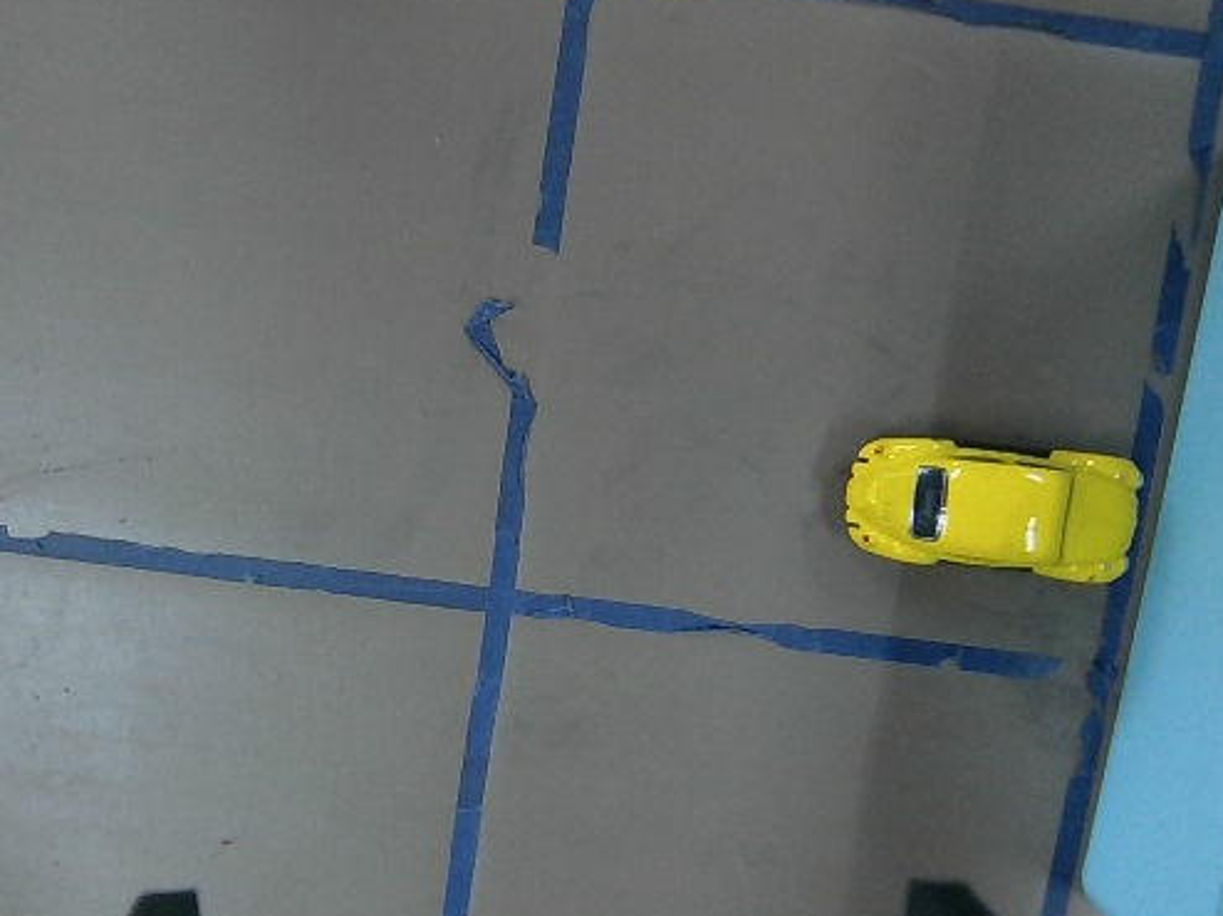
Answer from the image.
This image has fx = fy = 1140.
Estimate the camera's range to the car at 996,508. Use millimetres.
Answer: ~403 millimetres
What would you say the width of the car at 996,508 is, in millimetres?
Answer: ~41 millimetres
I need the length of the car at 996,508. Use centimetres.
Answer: ~10.4 centimetres
